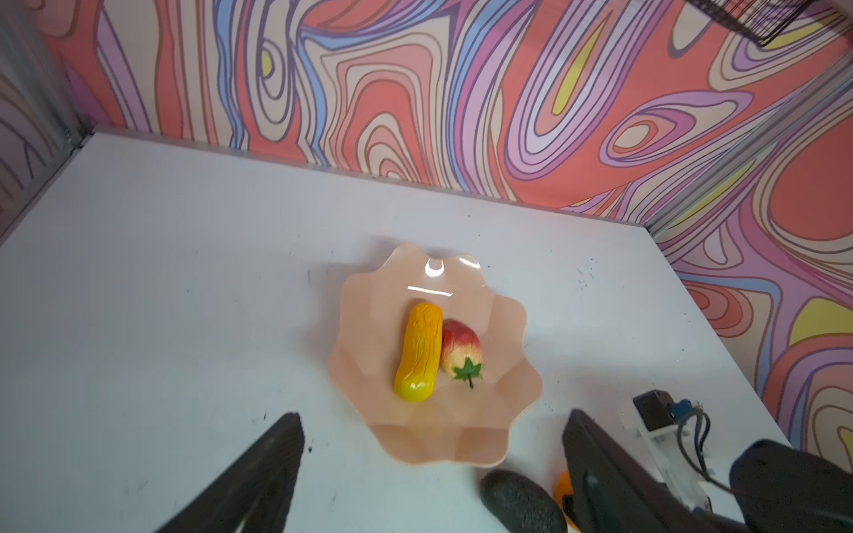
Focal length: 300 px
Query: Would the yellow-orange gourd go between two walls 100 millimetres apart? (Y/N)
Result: Y
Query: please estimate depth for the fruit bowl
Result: 329 millimetres
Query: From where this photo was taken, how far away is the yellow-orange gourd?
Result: 360 millimetres
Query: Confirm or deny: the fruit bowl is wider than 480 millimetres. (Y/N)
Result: N
